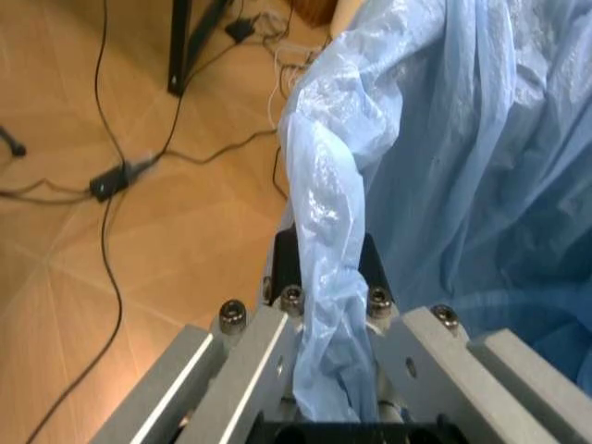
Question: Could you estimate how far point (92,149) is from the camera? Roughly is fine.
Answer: 968 mm

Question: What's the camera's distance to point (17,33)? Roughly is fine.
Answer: 1053 mm

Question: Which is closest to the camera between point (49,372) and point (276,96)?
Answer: point (49,372)

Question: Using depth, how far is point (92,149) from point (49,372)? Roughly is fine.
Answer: 531 mm

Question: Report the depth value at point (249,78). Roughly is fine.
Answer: 1433 mm

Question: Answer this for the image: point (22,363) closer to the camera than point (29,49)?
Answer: yes

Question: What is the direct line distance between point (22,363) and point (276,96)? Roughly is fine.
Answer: 1174 mm

